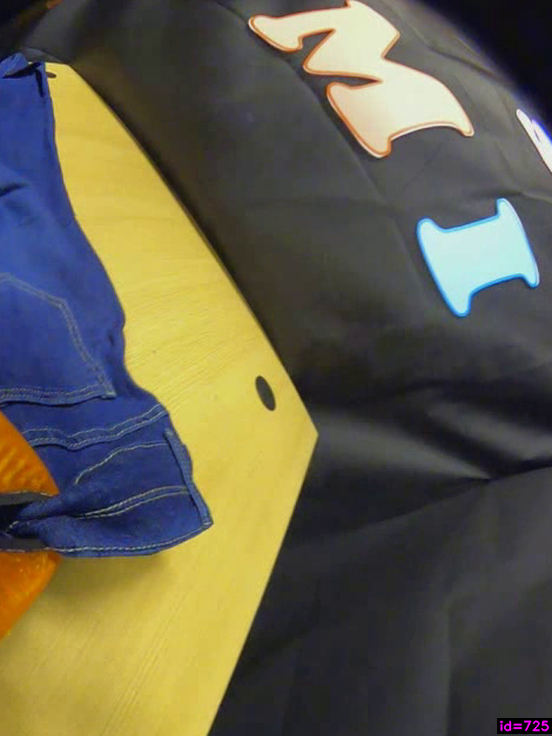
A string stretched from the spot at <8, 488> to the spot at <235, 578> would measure 30.6 centimeters.
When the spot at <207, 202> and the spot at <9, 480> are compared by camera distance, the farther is the spot at <207, 202>.
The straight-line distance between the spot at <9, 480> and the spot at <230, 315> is 52.0 centimeters.
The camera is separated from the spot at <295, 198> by 59.4 centimeters.
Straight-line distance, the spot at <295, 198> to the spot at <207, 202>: 16.9 centimeters.
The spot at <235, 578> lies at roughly 32.6 centimeters from the camera.
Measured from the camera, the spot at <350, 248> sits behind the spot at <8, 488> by 51.9 centimeters.
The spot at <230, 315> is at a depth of 59.1 centimeters.
